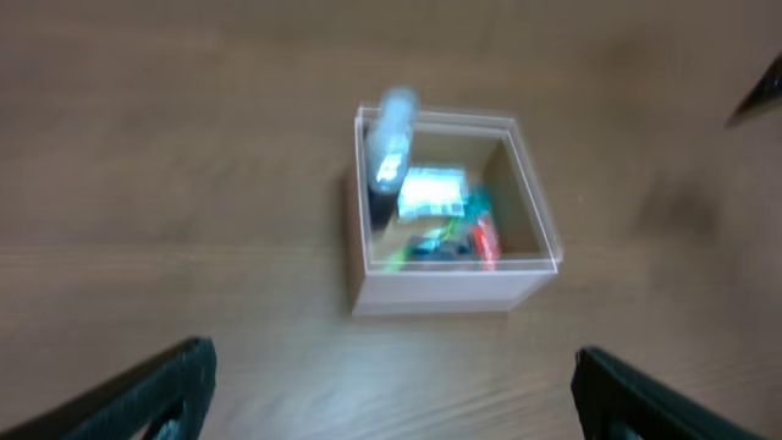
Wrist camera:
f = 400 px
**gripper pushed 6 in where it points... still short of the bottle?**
Yep.

